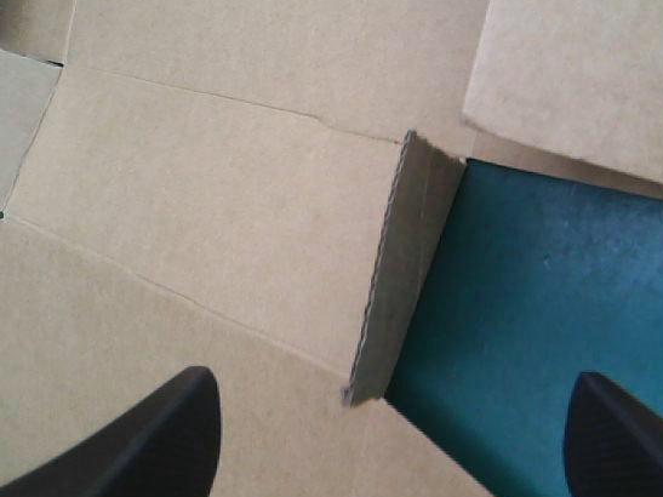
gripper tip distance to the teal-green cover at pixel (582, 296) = 4.8 inches.
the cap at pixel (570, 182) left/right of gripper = No cap in view.
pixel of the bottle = No bottle in view.
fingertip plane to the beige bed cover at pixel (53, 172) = Not in view.
